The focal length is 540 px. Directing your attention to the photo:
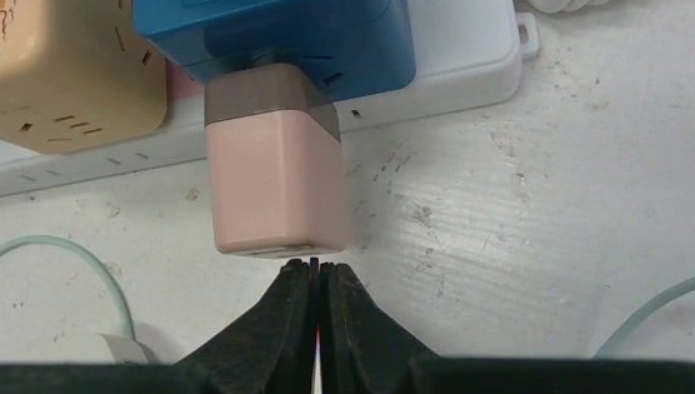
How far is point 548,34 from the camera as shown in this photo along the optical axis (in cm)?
19.1

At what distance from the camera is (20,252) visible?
0.750ft

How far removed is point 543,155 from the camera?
18.1cm

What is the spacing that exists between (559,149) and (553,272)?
1.59 inches

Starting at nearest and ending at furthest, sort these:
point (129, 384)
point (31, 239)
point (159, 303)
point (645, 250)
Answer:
point (129, 384) < point (645, 250) < point (159, 303) < point (31, 239)

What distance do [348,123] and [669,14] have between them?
0.11m

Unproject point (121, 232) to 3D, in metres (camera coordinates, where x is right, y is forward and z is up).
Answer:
(-0.092, 0.218, -0.014)

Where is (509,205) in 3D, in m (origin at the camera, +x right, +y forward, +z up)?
(0.053, 0.180, -0.003)

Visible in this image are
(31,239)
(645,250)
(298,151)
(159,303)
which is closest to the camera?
(298,151)

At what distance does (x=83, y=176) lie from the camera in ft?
0.73

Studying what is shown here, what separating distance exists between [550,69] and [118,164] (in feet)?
0.54

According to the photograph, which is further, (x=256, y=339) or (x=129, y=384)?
(x=256, y=339)

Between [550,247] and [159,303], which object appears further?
[159,303]

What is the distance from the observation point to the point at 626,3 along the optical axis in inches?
7.31

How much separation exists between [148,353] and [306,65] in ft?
0.42

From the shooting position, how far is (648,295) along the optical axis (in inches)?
6.44

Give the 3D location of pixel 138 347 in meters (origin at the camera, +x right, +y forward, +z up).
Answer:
(-0.078, 0.197, -0.056)

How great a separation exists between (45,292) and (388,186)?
0.15 metres

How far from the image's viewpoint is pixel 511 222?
17.9cm

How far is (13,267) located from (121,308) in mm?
61

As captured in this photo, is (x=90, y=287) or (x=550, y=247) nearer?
(x=550, y=247)

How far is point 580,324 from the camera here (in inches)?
6.55

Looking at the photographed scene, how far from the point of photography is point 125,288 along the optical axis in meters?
0.21
